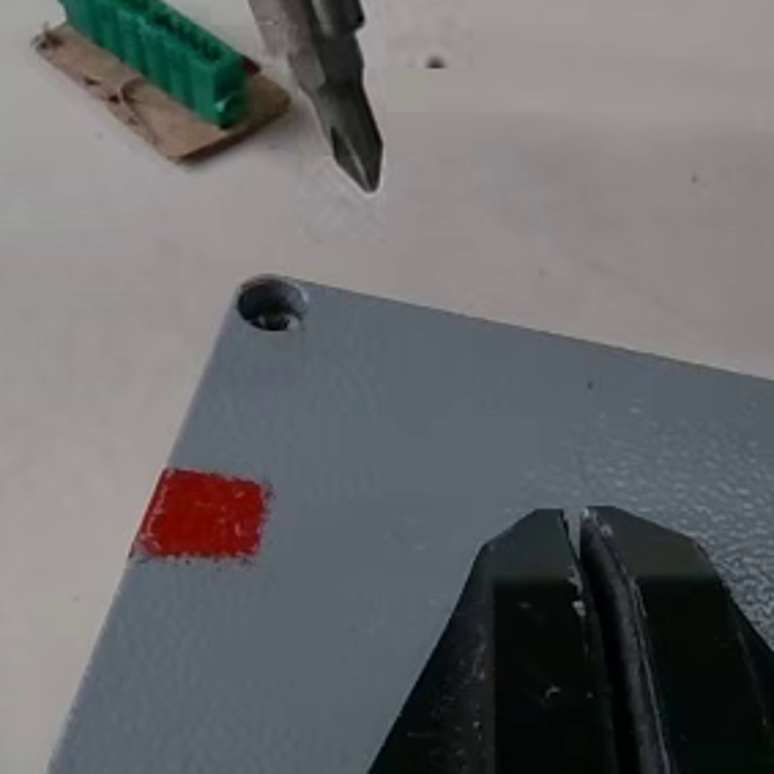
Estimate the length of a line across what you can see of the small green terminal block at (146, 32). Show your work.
Actual size ~ 1.4 cm
Edges: (126, 63), (165, 6)
Size in the image = sqrt((165 - 126)**2 + (63 - 6)**2) = 69 px
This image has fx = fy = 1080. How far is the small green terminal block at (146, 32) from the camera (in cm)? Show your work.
Depth = focal length * actual size / size in the image = 1080 * 1.4 / 69 = 21.9 cm
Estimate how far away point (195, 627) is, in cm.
9.9
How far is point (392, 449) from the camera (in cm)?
11.3
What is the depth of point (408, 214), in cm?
20.9
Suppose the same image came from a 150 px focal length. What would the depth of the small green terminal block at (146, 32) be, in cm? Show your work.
Depth = focal length * actual size / size in the image = 150 * 1.4 / 69 = 3.0 cm
